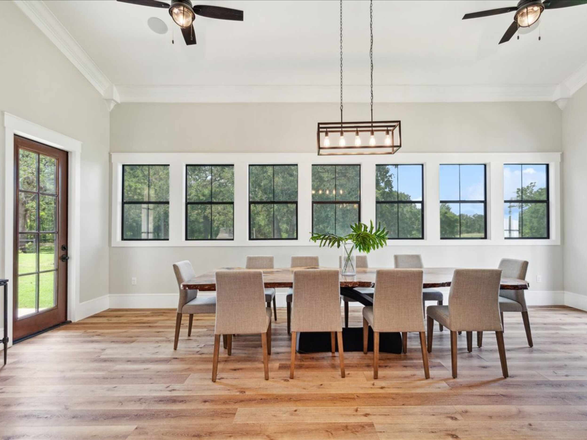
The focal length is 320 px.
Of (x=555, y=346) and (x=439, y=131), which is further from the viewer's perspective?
(x=439, y=131)

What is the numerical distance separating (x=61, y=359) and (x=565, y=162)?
687 centimetres

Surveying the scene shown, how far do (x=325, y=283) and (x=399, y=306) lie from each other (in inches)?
24.4

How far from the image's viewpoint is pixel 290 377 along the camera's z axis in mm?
2507

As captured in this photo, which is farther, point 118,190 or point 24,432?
point 118,190

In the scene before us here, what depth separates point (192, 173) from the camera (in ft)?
16.4

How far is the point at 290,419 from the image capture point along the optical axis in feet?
6.44

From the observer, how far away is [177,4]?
2.80 meters

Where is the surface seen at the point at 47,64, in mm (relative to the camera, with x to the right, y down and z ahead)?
(-2875, -1816, 3779)

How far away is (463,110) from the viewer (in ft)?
15.9

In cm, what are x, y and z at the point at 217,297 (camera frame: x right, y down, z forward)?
(-59, 60, 248)

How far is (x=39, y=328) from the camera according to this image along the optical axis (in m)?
3.76

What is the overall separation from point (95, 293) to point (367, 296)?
3890 millimetres

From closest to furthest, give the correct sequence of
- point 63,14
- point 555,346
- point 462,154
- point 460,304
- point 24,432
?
point 24,432 → point 460,304 → point 555,346 → point 63,14 → point 462,154

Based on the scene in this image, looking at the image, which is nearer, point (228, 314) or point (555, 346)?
point (228, 314)

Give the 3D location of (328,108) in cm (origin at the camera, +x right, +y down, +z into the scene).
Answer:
(55, -173, 491)

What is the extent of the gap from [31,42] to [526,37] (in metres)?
5.82

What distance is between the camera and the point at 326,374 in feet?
8.41

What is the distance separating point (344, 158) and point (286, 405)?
3.62 m

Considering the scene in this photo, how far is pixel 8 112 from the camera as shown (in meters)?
3.27

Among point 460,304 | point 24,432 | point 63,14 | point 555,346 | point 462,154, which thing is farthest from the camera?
point 462,154

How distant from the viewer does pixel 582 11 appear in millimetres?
3505

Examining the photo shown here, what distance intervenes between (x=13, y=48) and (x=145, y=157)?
6.20 feet
